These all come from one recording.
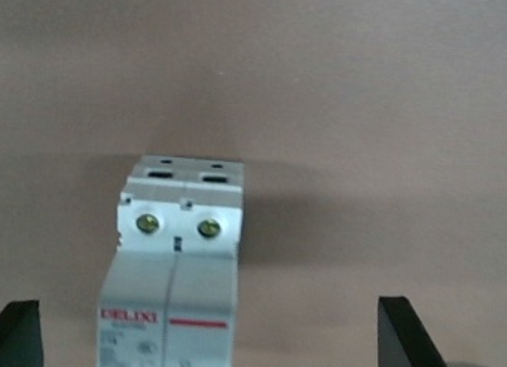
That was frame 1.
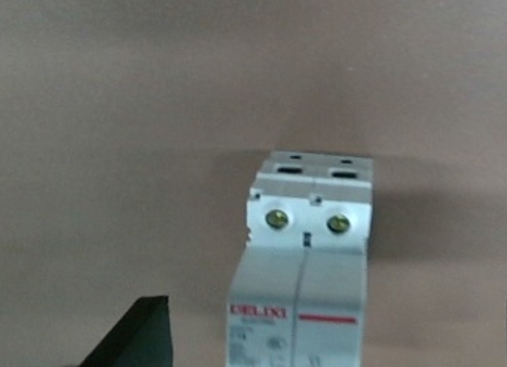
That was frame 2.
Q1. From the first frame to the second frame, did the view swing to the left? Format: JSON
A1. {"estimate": "yes"}

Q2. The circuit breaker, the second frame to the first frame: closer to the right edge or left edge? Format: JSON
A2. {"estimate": "left edge"}

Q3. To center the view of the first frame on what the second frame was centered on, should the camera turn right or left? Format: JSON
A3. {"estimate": "left"}

